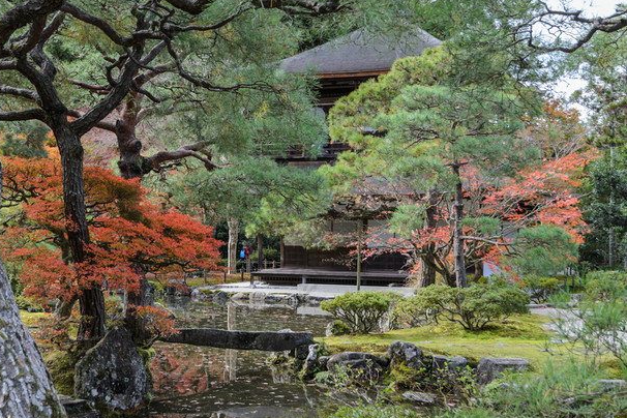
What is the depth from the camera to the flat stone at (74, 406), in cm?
546.1
